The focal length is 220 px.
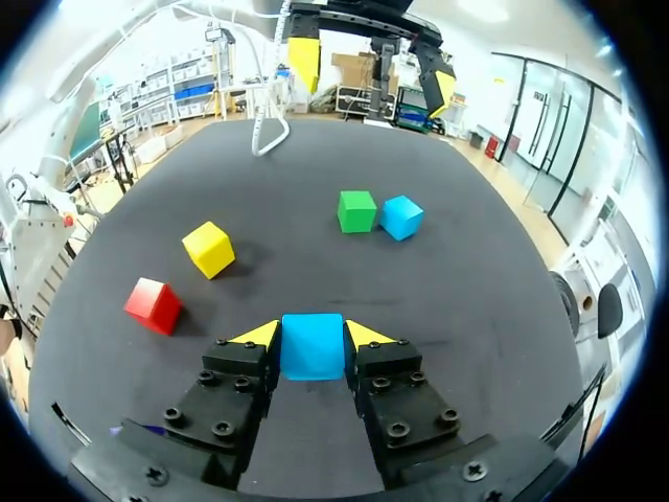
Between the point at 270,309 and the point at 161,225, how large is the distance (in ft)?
0.563

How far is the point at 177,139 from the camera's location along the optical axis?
2432 millimetres

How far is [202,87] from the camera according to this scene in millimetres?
2993

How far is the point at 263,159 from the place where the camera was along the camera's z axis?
323mm

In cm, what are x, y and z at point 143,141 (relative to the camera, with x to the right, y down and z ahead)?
(-282.2, -162.4, 241.6)

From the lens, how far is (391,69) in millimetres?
2648

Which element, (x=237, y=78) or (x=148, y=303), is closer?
(x=148, y=303)

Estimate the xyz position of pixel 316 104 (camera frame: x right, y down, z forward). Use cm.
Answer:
(-6.3, -245.3, 335.3)

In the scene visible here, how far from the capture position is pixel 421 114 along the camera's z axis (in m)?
3.102

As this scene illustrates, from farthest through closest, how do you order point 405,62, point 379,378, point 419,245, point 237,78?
point 237,78 → point 405,62 → point 419,245 → point 379,378

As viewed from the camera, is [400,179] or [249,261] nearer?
[249,261]

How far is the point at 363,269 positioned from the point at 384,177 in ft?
0.579

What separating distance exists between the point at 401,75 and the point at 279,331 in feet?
14.759

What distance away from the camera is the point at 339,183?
0.921ft

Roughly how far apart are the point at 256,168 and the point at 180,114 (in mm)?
4903

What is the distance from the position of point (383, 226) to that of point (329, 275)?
3.31 inches

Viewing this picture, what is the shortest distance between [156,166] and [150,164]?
2.594m

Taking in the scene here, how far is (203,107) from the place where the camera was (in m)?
3.328

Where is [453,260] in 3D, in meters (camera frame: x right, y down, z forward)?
(0.138, 0.019, 0.199)

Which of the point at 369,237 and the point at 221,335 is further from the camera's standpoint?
the point at 369,237

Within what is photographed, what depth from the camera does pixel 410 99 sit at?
3104 mm

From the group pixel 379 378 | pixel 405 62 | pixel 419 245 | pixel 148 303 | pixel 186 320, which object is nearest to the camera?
pixel 379 378

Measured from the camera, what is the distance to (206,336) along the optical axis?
134mm
